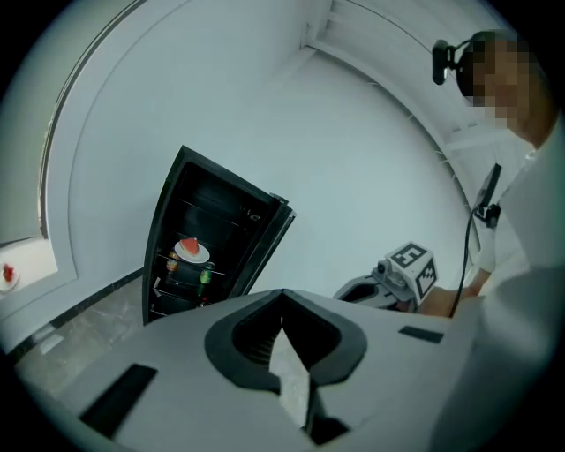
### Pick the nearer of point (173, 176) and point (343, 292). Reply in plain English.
Pretty sure it's point (343, 292).

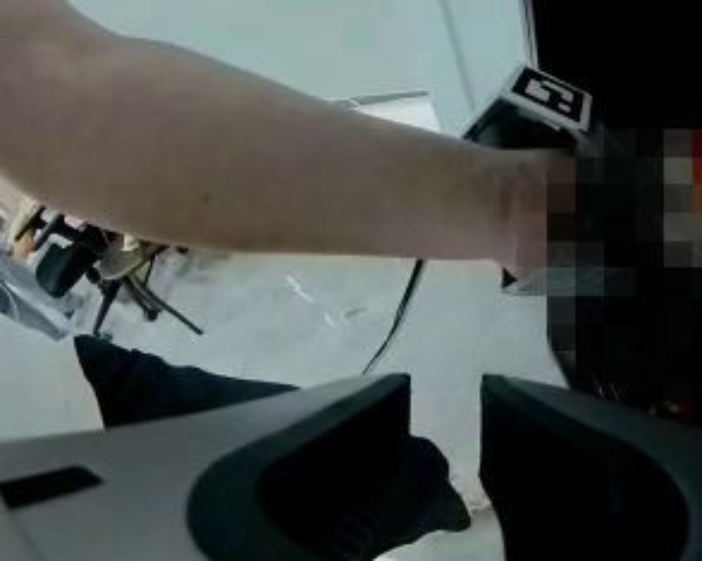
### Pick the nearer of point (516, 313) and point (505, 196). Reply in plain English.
Pretty sure it's point (505, 196).

